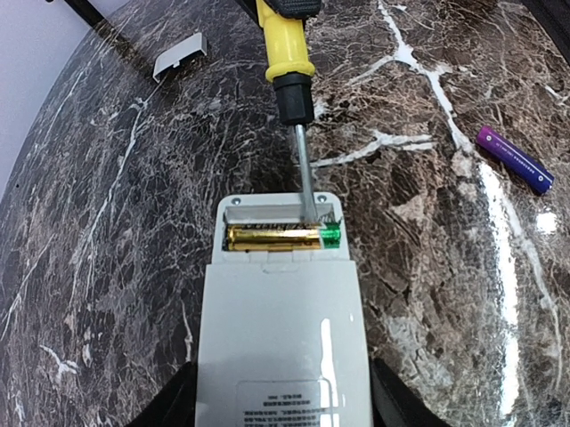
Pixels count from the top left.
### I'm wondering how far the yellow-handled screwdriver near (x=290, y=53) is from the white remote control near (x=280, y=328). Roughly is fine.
10cm

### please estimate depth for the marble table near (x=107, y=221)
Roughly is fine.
21cm

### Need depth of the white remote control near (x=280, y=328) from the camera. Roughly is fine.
9cm

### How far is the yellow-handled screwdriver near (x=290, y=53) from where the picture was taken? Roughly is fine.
10cm

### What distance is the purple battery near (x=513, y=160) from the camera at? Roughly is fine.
11cm

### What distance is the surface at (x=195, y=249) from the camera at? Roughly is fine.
17cm

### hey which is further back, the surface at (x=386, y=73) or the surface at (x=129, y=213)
The surface at (x=129, y=213)

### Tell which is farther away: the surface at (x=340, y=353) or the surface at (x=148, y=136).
The surface at (x=148, y=136)

